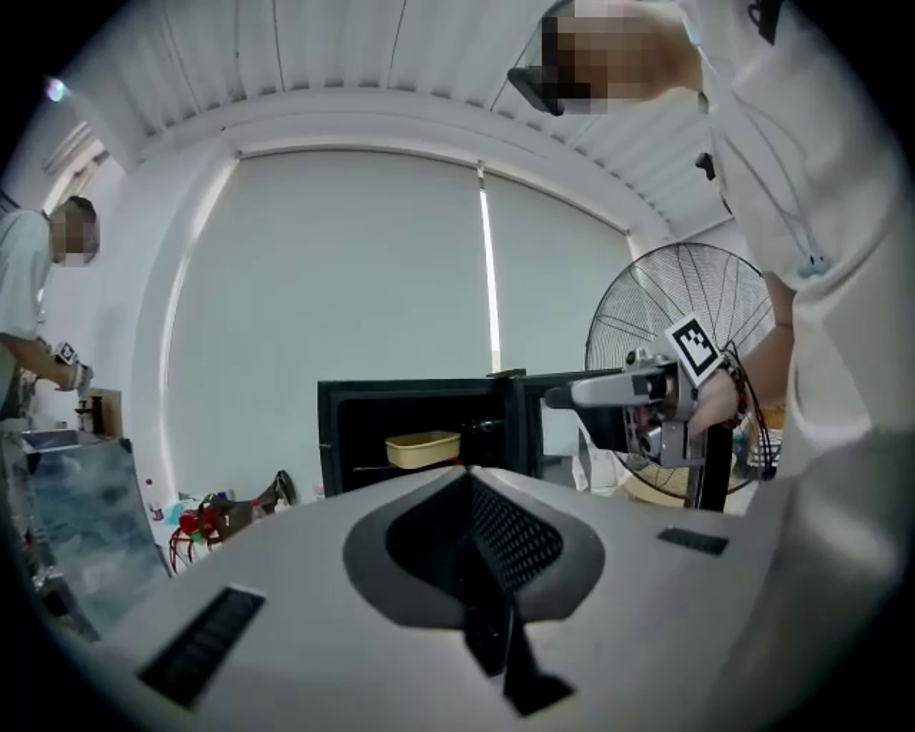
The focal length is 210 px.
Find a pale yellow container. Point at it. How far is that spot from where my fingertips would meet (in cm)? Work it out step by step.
Where the fingertips would meet: pixel (474, 462), depth ≈ 11.0 cm
Pale yellow container: pixel (422, 449), depth ≈ 39.7 cm
Ahead = object depth - fingertip depth = 39.7 - 11.0 = 28.7 cm
Right of the fingertips ≈ -8.0 cm
Down from the fingertips ≈ 11.3 cm
Straight-line distance = √(ahead² + right² + down²) = √(28.7² + (-8.0)² + 11.3²) = 31.9 cm
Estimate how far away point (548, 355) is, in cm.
121.0
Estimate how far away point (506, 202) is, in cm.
124.2
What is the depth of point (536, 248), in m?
1.273
